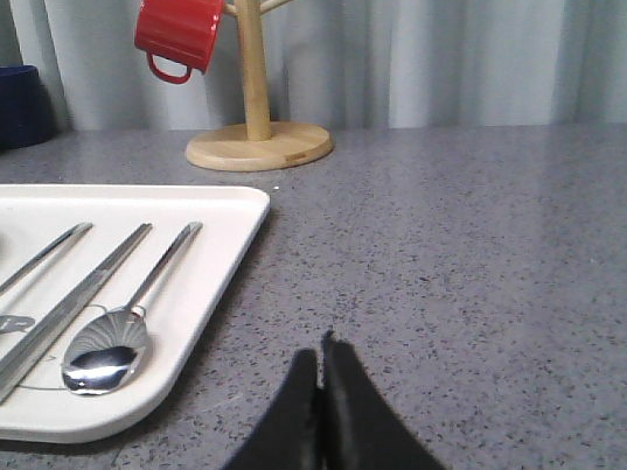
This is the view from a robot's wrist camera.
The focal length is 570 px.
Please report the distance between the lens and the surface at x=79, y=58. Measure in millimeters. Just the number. 677
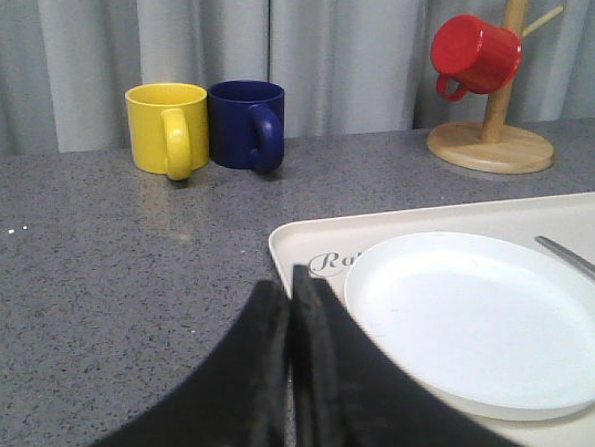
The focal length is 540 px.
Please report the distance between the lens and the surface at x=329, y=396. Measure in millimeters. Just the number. 78
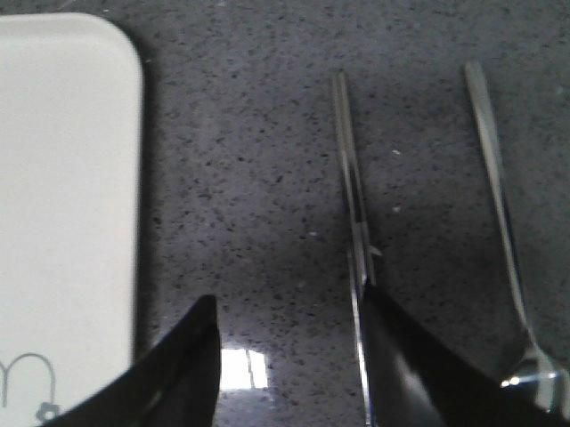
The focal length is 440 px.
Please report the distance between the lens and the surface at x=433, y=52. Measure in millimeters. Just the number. 220
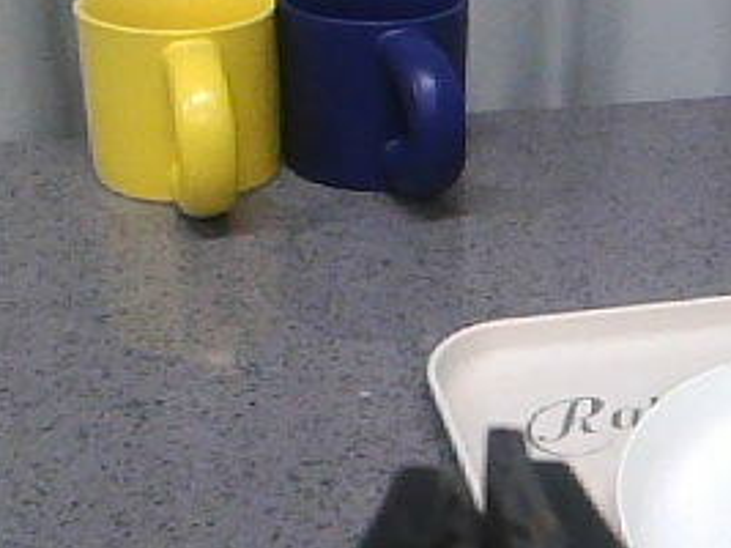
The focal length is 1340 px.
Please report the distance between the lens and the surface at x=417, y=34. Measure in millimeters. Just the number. 580
